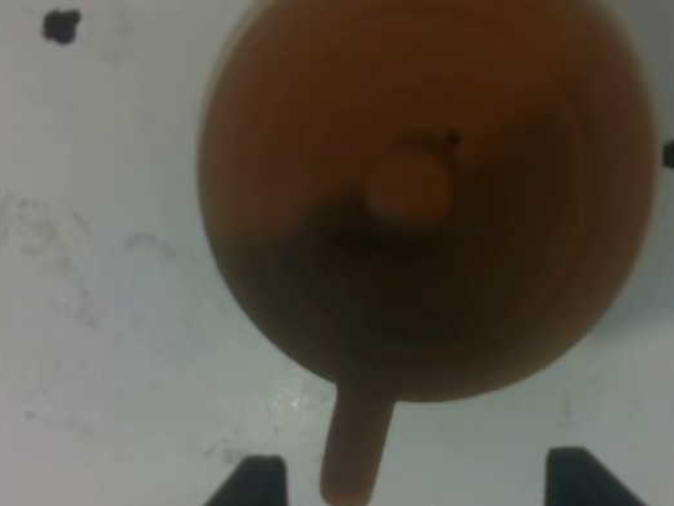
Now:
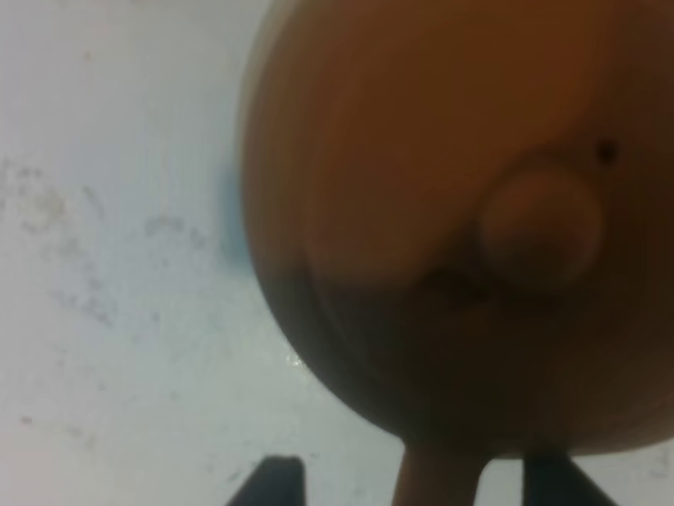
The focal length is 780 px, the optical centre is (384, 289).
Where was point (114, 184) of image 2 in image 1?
[100, 209]
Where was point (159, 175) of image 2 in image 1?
[137, 199]
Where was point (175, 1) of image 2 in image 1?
[145, 57]
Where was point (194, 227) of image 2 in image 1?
[168, 242]
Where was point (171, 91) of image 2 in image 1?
[144, 130]
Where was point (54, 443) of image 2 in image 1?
[54, 436]
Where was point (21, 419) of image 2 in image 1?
[25, 416]
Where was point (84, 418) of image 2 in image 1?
[79, 411]
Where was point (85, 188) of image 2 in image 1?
[75, 213]
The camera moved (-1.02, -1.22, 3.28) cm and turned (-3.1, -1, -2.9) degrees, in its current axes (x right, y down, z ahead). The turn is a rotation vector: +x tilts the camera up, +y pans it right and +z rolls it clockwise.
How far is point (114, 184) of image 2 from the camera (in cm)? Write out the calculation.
Match in image 1: (100, 209)
Lens distortion: small
Corrected for the turn = (100, 209) rotated by (3.1, 1, 2.9) degrees = (119, 153)
Shift in y = 153 − 184 = -31 px
Pixels from centre = 153 − 289 = -136 px
Depth = (focal length × move down − pixels from centre × move ahead) ÷ shift = (780 × (-1.22) − (-136) × 3.28) ÷ (-31) = (-951.6 − (-446.08)) ÷ (-31) = -505.52 ÷ (-31) = 16.3 cm
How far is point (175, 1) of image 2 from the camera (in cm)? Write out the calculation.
Match in image 1: (145, 57)
Lens distortion: small
Corrected for the turn = (145, 57) rotated by (3.1, 1, 2.9) degrees = (169, 0)
Shift in x = 169 − 175 = -6 px, too small to triangulate
Estimated depth ≈ 15.6 cm
